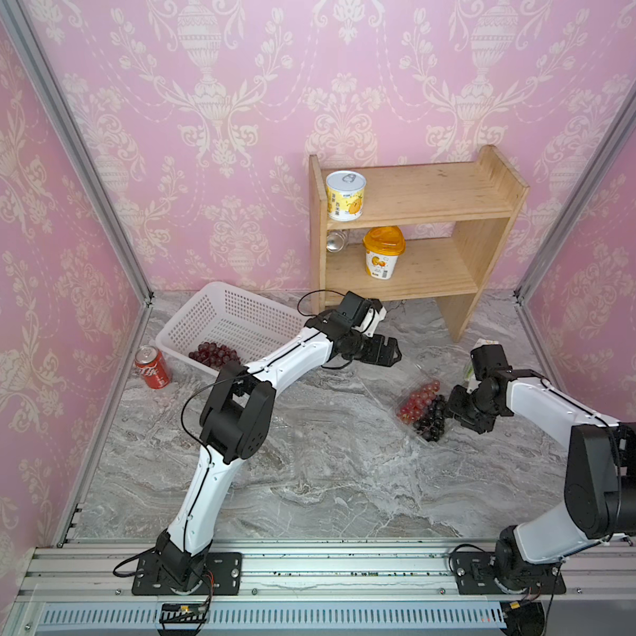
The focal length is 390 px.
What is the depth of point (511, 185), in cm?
77.0
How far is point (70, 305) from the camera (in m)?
0.907
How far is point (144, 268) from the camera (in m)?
1.200
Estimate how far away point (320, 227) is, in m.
0.757
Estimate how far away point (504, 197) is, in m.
0.796
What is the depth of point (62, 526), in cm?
86.2
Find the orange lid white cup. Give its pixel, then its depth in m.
(382, 245), 0.895 m
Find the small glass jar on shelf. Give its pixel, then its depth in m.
(336, 239), 0.965 m
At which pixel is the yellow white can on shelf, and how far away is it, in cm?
(345, 189), 71.6 cm
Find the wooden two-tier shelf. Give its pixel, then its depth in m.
(436, 233), 1.100 m
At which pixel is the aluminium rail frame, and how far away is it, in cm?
(408, 584), 74.5 cm
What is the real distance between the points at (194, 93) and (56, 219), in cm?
40.1
